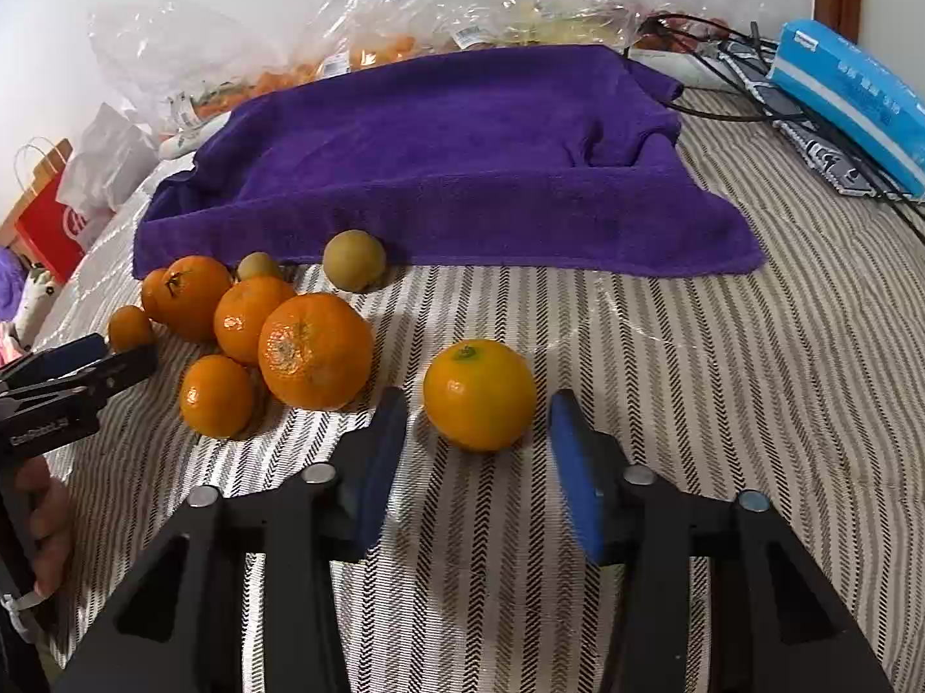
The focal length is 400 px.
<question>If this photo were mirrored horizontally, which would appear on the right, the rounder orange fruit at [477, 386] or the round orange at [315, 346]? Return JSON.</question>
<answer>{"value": "the round orange"}</answer>
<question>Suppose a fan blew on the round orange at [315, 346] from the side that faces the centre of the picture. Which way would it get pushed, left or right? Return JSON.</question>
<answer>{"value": "left"}</answer>
